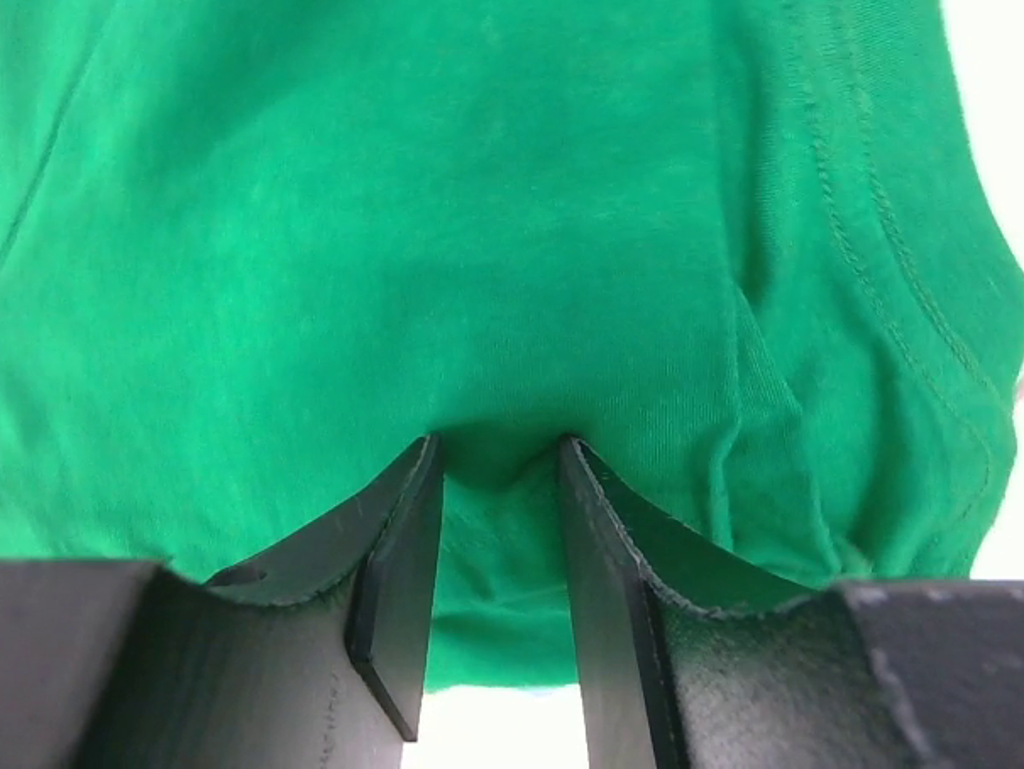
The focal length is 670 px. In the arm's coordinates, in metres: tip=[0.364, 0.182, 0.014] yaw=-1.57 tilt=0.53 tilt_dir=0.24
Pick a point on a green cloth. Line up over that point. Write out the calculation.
Green cloth: pixel (297, 214)
Going straight down, the gripper lands at: (498, 453)
Gap right in the image ≈ -0.039 m
Gap up in the image ≈ 0.052 m
Image right, in the arm's axes = (cos(yaw), sin(yaw)) = (cos(-1.57), sin(-1.57)) = (0.001, -1.000)
Image up, in the arm's axes = (-sin(yaw), cos(yaw)) = (1.000, 0.001)
Move = gap right × image right + gap up × image up = -0.039 × (0.001, -1.000) + 0.052 × (1.000, 0.001) = (0.052, 0.039) m
Goal = tip + move = (0.364, 0.182) + (0.052, 0.039) = (0.416, 0.221) m
Length of the move = √(0.052² + 0.039²) = 0.065 m
Already lined up (within 0.02 m)? 0.065 ≥ 0.02, so no
